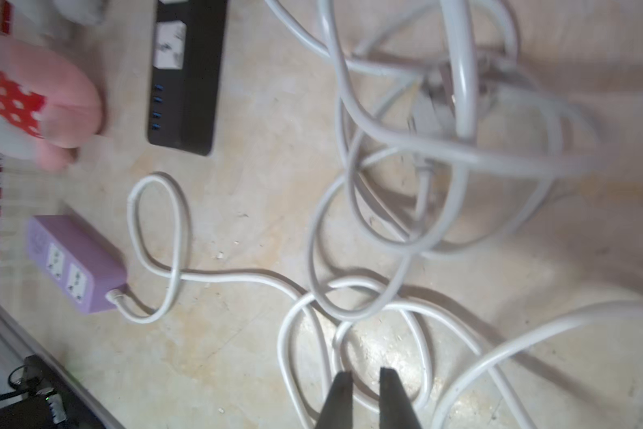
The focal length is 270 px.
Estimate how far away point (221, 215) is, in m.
0.261
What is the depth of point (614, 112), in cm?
14.8
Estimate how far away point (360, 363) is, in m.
0.211
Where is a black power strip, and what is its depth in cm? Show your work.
Pixel: (191, 21)
Edge pixels: (151, 71), (219, 78)
Size in the image = sqrt((219 - 151)^2 + (78 - 71)^2) = 68 px
Actual size ≈ 5.8 cm
Depth = focal length * actual size / size in the image = 270 * 5.8 / 68 = 23.0 cm
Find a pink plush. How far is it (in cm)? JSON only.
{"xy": [39, 70], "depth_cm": 27.4}
